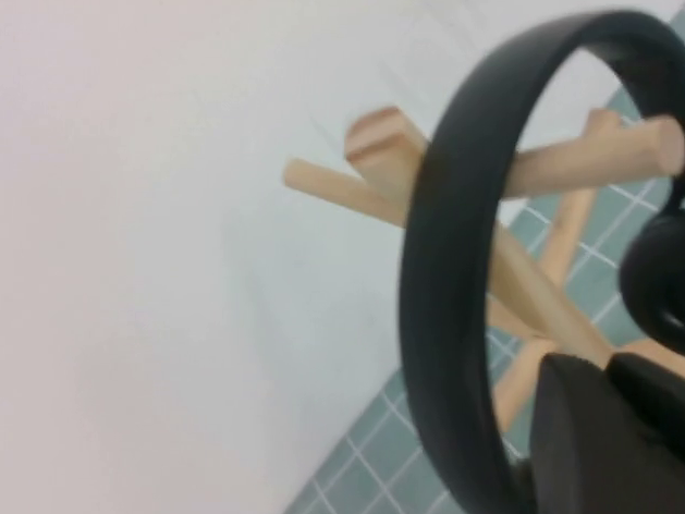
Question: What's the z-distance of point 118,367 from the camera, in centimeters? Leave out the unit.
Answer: 42.1

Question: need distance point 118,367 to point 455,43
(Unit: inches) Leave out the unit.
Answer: 11.8

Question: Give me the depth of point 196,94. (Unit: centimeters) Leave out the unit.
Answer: 36.8

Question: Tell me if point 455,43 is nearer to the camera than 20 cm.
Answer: no

